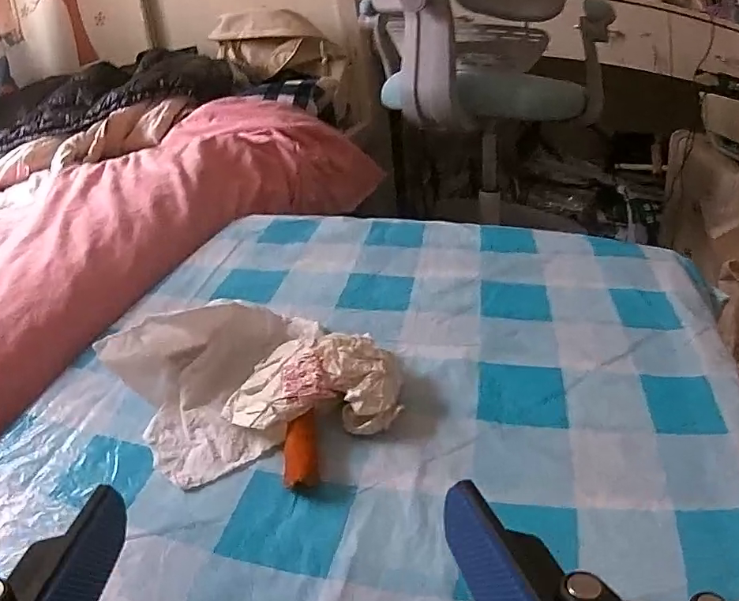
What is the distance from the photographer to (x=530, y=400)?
278mm

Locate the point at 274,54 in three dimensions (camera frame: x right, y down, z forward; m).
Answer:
(-0.214, -0.636, 1.117)

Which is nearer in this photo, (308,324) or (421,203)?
(308,324)

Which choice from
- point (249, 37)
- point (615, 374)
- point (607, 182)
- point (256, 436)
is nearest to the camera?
point (256, 436)

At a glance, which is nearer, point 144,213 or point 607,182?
point 144,213

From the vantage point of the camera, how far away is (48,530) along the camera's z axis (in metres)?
0.20

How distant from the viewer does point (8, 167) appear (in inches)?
32.04

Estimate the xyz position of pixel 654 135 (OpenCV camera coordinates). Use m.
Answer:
(1.012, -0.599, 1.423)

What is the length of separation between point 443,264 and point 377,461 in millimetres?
229

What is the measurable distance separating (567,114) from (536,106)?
0.300ft

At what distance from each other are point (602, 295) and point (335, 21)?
1.10m

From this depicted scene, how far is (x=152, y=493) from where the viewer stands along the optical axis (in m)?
0.22

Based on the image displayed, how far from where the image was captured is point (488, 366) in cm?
30.9

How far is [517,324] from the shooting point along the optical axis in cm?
34.7

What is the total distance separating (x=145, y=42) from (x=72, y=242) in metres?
1.20

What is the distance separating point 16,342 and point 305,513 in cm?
27.1

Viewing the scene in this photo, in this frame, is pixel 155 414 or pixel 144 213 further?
pixel 144 213

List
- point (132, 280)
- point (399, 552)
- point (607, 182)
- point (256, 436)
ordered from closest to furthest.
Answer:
point (399, 552)
point (256, 436)
point (132, 280)
point (607, 182)

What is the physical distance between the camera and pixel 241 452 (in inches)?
9.89

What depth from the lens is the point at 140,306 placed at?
39.7 centimetres

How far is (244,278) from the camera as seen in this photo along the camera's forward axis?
431mm

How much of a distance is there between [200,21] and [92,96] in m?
0.44

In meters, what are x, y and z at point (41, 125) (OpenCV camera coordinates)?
(-0.706, -0.426, 0.861)
